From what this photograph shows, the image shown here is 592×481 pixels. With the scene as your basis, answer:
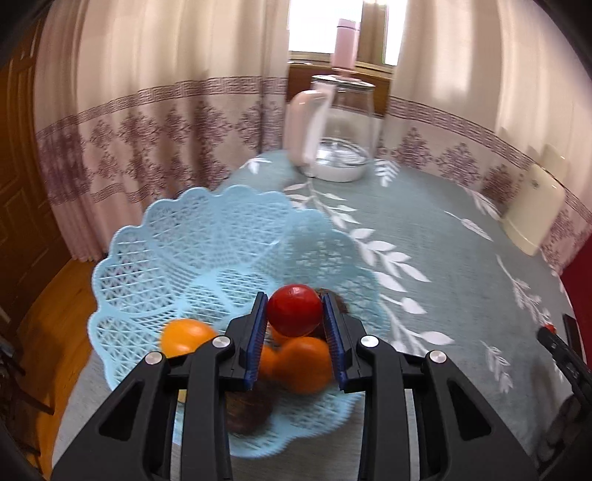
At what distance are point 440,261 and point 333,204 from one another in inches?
6.96

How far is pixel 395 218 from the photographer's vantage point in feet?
1.066

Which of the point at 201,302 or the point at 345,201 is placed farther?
the point at 345,201

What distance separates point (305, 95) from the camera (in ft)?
0.944

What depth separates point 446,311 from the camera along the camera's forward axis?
204 mm

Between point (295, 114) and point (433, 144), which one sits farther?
point (433, 144)

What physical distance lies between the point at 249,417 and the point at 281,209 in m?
0.181

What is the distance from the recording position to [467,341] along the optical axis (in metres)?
0.174

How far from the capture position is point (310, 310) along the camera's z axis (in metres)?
0.110

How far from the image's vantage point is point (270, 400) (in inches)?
4.03

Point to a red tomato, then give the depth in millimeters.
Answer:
(295,309), 107 millimeters

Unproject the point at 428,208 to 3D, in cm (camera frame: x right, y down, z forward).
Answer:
(24.2, -6.0, 35.6)

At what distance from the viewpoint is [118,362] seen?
9.3cm

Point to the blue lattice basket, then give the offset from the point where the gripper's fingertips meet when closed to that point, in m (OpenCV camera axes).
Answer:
(155, 255), offset (-0.121, -0.023, 0.044)

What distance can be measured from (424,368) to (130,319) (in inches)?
7.11

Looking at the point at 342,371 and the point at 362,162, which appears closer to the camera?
the point at 342,371

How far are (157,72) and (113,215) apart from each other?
76.6 centimetres

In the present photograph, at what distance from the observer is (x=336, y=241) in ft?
0.674

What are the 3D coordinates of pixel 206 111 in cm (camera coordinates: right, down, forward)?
(-24.7, -37.0, 53.2)
